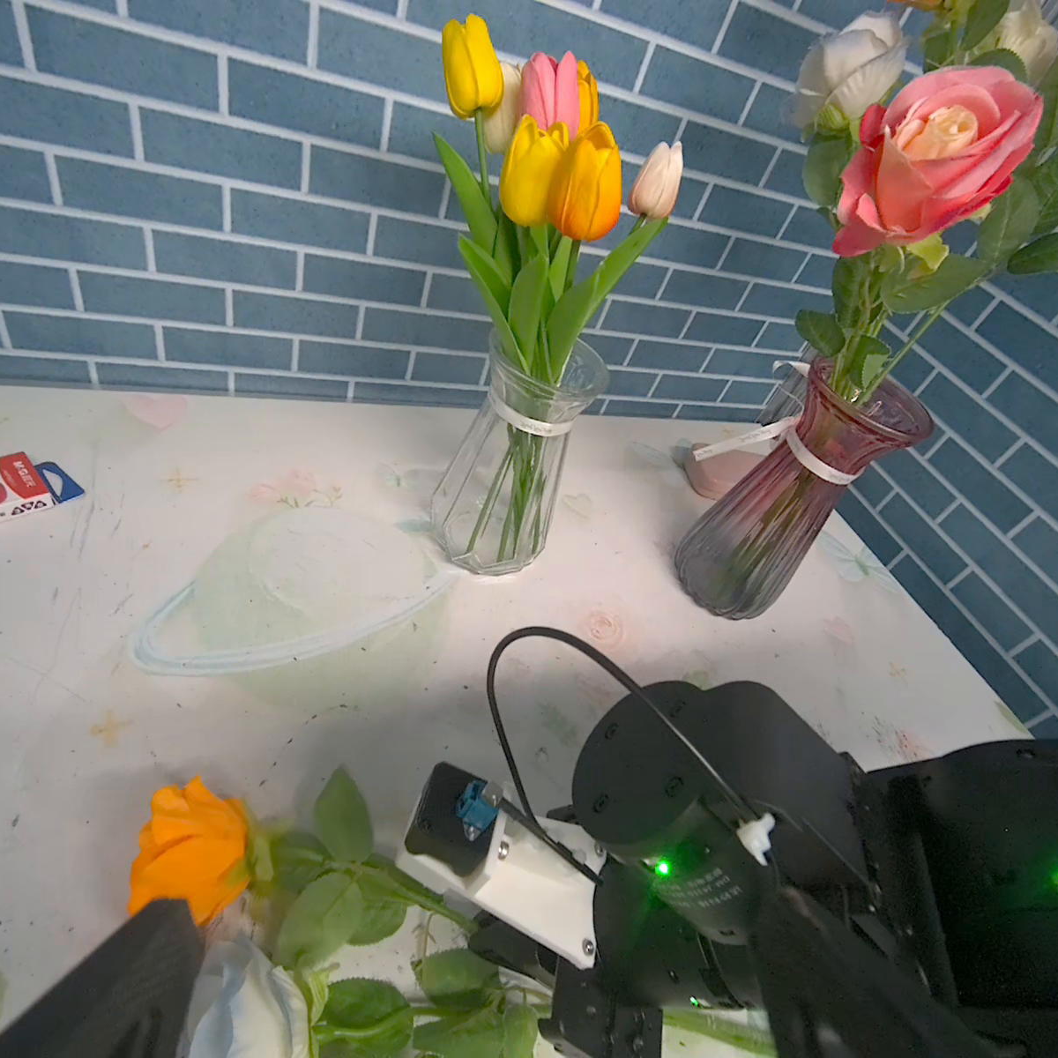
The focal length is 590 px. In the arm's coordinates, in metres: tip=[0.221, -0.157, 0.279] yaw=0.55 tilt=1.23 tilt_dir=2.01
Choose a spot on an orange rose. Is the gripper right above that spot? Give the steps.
Orange rose: pixel (191, 852)
Going straight down, the gripper lands: below the picture
Gap right in the picture ≈ -0.074 m
Gap up in the picture ≈ 0.071 m
Picture right, in the arm's axes = (cos(yaw), sin(yaw)) = (cos(0.55), sin(0.55)) = (0.853, 0.523)
Picture up, in the arm's axes = (-sin(yaw), cos(yaw)) = (-0.523, 0.853)
Move = gap right × picture right + gap up × picture up = -0.074 × (0.853, 0.523) + 0.071 × (-0.523, 0.853) = (-0.100, 0.022) m
Target = tip + move = (0.221, -0.157) + (-0.100, 0.022) = (0.121, -0.135) m
Length of the move = √((-0.100)² + 0.022²) = 0.102 m
Lined up (within 0.02 m)? 0.102 ≥ 0.02, so no
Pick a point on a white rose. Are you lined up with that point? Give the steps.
White rose: pixel (240, 1003)
Going straight down, the gripper lands: below the picture
Gap right in the picture ≈ -0.038 m
Gap up in the picture ≈ 0.018 m
Picture right, in the arm's axes = (cos(yaw), sin(yaw)) = (cos(0.55), sin(0.55)) = (0.853, 0.523)
Picture up, in the arm's axes = (-sin(yaw), cos(yaw)) = (-0.523, 0.853)
Move = gap right × picture right + gap up × picture up = -0.038 × (0.853, 0.523) + 0.018 × (-0.523, 0.853) = (-0.042, -0.005) m
Target = tip + move = (0.221, -0.157) + (-0.042, -0.005) = (0.179, -0.162) m
Length of the move = √((-0.042)² + (-0.005)²) = 0.042 m
Lined up (within 0.02 m)? 0.042 ≥ 0.02, so no
